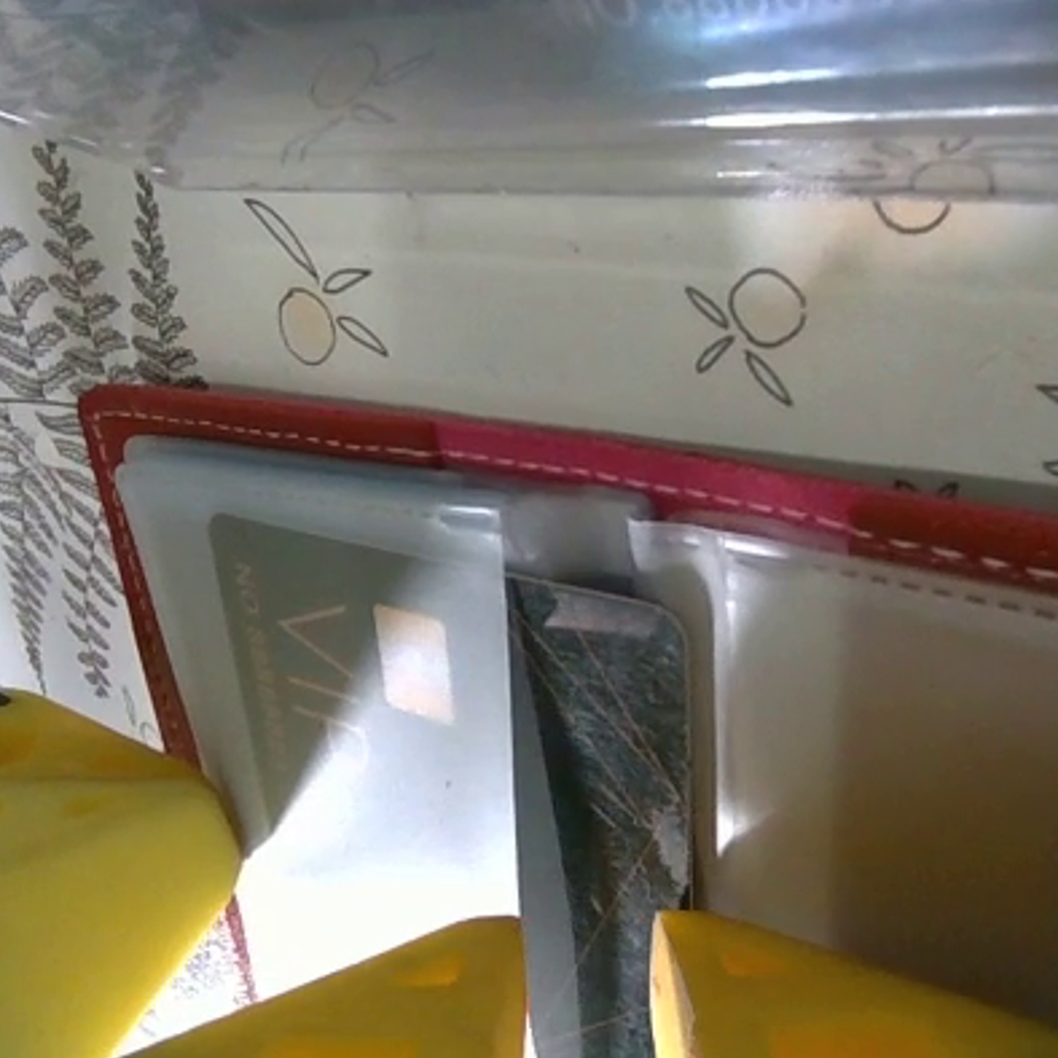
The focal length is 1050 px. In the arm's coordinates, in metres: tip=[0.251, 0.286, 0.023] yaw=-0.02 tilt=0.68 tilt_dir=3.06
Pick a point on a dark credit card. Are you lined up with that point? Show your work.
Dark credit card: at (600, 731)
Going straight down, the gripper lands at: (631, 931)
Offset right in the picture: about -0.003 m
Offset up in the picture: about 0.021 m
Picture right, in the arm's axes = (cos(yaw), sin(yaw)) = (cos(-0.02), sin(-0.02)) = (1.000, -0.020)
Picture up, in the arm's axes = (-sin(yaw), cos(yaw)) = (0.020, 1.000)
Move = offset right * picture right + offset up * picture up = -0.003 * (1.000, -0.020) + 0.021 * (0.020, 1.000) = (-0.003, 0.021) m
Goal = tip + move = (0.251, 0.286) + (-0.003, 0.021) = (0.248, 0.307) m
Distance to move = sqrt((-0.003)^2 + 0.021^2) = 0.021 m
Lined up (within 0.02 m)? 0.021 >= 0.02, so no
